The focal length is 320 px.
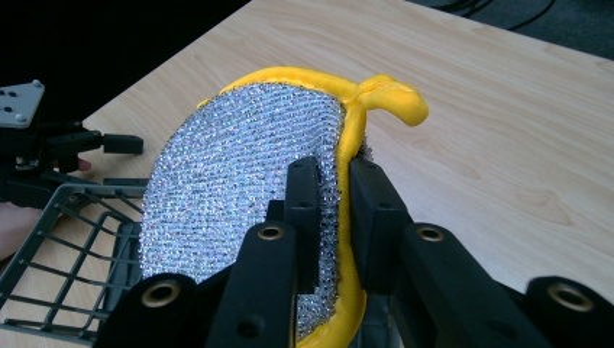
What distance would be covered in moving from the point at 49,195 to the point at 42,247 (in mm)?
102

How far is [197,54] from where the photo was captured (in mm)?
457

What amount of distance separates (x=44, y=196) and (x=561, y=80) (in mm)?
479

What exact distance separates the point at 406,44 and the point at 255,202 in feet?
1.094

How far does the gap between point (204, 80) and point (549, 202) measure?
395 mm

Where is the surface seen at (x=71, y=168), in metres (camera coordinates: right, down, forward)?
(-0.259, -0.005, 0.344)

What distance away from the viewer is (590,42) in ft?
3.587

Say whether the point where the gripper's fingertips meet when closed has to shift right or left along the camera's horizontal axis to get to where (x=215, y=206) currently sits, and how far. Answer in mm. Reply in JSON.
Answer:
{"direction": "left", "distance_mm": 42}

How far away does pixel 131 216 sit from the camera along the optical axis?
1.051ft

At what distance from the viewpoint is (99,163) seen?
15.09 inches

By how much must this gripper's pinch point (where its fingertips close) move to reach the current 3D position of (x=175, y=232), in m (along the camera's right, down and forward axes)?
(-0.059, 0.016, 0.007)

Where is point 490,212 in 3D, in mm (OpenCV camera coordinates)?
(142, 30, 242)

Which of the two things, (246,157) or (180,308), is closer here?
(180,308)

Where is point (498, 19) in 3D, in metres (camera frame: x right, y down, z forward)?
(0.776, -0.621, 1.259)

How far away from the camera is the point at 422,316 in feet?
0.223

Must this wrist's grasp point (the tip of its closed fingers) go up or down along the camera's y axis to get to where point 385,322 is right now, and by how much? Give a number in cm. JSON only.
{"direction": "down", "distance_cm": 8.6}

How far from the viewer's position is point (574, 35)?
1.127 metres

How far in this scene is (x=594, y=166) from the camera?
24.2 cm

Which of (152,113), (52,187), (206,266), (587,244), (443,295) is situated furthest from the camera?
(152,113)

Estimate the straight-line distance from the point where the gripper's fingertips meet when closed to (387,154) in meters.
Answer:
0.193

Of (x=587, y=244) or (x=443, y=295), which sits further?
(x=587, y=244)

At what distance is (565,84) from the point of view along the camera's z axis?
0.287 metres

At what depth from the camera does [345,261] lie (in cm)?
9.3

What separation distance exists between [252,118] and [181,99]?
333 millimetres

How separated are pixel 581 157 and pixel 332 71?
9.81 inches

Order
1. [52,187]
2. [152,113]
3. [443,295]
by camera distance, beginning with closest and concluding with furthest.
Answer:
[443,295] < [52,187] < [152,113]

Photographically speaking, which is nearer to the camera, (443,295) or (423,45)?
(443,295)
